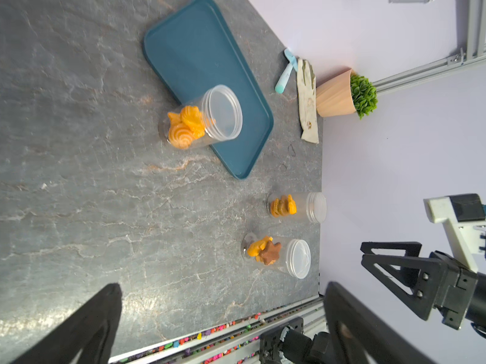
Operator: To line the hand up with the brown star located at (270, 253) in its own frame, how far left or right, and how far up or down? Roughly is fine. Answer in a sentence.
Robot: To center the brown star located at (270, 253) on the tool axis, the gripper moves 10 cm right and 22 cm down.
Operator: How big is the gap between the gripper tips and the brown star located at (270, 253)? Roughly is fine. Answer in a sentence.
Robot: The brown star located at (270, 253) lies roughly 34 cm from the fingertips.
